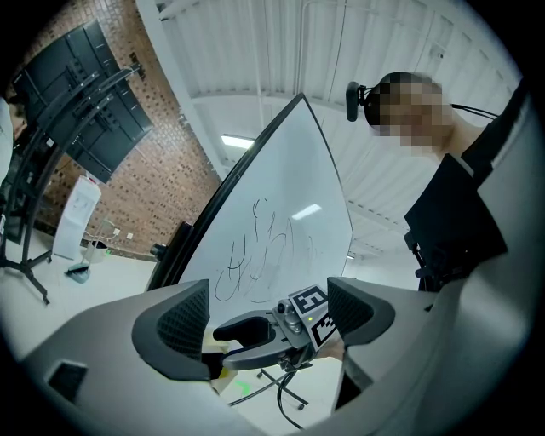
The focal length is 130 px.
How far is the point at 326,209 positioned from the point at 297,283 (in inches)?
13.45

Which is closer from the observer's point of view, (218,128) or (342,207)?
(342,207)

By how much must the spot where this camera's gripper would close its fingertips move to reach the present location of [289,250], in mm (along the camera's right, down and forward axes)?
(48, 48, 256)

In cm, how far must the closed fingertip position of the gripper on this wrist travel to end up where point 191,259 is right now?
14.8

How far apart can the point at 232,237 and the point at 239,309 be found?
0.173 metres

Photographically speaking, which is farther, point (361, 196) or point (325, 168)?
point (361, 196)

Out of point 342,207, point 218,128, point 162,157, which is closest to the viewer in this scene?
point 342,207

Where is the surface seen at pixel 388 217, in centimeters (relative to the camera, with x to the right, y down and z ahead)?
(270.0, 3.0, 232.9)

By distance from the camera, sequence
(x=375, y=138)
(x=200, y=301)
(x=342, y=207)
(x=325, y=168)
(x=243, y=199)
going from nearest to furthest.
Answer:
(x=200, y=301) < (x=243, y=199) < (x=325, y=168) < (x=342, y=207) < (x=375, y=138)

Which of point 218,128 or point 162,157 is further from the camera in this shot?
point 218,128

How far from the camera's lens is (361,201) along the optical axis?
7.822 ft

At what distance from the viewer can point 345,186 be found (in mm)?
2258

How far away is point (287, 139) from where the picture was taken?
32.0cm

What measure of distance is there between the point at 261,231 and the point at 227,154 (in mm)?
3030

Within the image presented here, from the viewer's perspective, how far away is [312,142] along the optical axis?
42.6 cm

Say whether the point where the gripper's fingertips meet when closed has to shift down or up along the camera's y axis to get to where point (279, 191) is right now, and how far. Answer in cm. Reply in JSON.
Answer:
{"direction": "up", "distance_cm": 11.6}

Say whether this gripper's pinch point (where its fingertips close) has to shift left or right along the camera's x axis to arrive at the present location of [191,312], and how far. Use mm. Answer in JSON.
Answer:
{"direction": "left", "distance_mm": 53}

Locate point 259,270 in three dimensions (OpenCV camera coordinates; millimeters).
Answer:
(-26, 125, 282)

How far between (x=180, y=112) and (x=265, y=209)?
250.2 centimetres

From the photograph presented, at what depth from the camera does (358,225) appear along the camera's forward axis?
3.066 m

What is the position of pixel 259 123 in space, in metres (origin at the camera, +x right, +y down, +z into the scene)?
(-0.174, -1.409, 1.702)

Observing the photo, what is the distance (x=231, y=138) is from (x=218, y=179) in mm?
1548

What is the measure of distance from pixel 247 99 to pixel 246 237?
1987 mm

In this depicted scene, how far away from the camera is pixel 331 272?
2.426 ft

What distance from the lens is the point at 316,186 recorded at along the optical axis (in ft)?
1.521

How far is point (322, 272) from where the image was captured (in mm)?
597

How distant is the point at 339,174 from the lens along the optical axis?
2.083 meters
